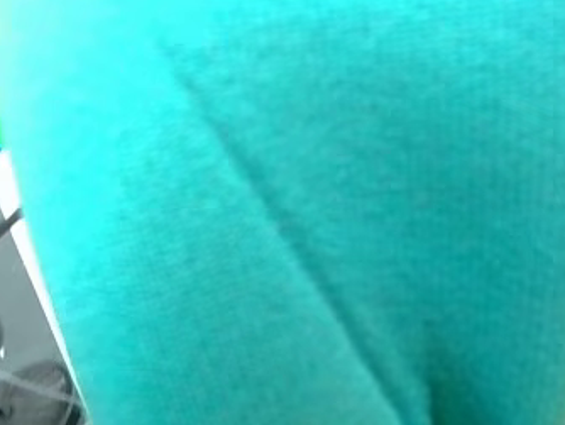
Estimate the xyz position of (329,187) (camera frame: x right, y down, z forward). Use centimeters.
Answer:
(0.4, -0.2, 5.3)

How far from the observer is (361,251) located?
52mm

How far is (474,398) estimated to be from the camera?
5.2cm

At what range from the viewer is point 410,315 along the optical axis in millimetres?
51

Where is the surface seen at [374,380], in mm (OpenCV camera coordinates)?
(7, 13, 50)

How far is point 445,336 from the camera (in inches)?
2.03

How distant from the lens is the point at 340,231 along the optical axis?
0.171 ft

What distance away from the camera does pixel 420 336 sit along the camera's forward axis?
0.169 feet

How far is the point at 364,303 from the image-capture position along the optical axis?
0.167 feet

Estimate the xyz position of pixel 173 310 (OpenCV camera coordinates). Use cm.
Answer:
(-0.8, 0.7, 5.0)

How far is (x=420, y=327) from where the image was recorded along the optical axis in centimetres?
5.1

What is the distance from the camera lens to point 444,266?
0.170 ft
